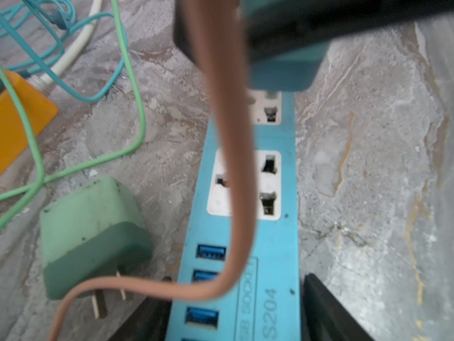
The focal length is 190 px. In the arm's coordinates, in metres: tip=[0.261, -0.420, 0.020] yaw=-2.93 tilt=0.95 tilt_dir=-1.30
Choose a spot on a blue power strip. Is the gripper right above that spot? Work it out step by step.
Blue power strip: at (275, 251)
Where the gripper would land: (239, 282)
Offset right in the picture: about 0.016 m
Offset up in the picture: about 0.010 m
Picture right, in the arm's axes = (cos(yaw), sin(yaw)) = (cos(-2.93), sin(-2.93)) = (-0.978, -0.210)
Picture up, in the arm's axes = (-sin(yaw), cos(yaw)) = (0.210, -0.978)
Move = offset right * picture right + offset up * picture up = 0.016 * (-0.978, -0.210) + 0.010 * (0.210, -0.978) = (-0.014, -0.013) m
Goal = tip + move = (0.261, -0.420) + (-0.014, -0.013) = (0.247, -0.433) m
Length of the move = sqrt((-0.014)^2 + (-0.013)^2) = 0.019 m
Lined up (within 0.02 m)? 0.019 < 0.02, so yes
